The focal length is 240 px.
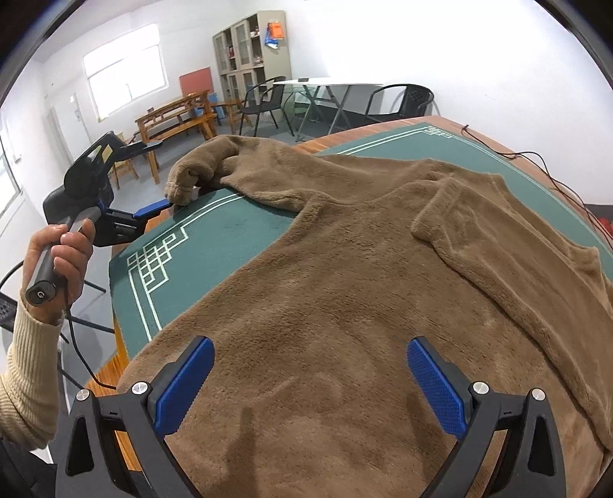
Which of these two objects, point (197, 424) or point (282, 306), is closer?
point (197, 424)

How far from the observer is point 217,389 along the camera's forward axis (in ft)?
0.44

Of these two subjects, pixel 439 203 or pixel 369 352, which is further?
pixel 439 203

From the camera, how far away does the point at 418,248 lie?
0.20m

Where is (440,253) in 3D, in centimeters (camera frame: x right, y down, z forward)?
(11.9, -1.5, 19.4)

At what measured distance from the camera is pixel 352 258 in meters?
0.20

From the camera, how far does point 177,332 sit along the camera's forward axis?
0.16 metres

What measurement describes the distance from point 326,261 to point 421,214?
0.11 m

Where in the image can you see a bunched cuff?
[184,184]

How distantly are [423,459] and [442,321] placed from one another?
10.1 centimetres

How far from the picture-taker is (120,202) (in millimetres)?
1911

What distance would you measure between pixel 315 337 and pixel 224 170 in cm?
26.5

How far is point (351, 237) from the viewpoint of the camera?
21.2 centimetres

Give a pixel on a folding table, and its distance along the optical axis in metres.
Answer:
(326, 84), 1.495 metres

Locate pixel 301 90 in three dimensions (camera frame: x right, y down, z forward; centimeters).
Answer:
(-9.7, -196.9, 204.8)

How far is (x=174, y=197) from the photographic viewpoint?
256 millimetres

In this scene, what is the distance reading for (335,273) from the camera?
0.19m

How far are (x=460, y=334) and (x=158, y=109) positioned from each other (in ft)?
9.99

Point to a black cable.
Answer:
(536, 161)

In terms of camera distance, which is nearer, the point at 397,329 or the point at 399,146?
the point at 397,329

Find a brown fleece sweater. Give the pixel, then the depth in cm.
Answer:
(345, 287), 17.9 cm

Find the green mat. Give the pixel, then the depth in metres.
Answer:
[215, 245], 0.227 metres
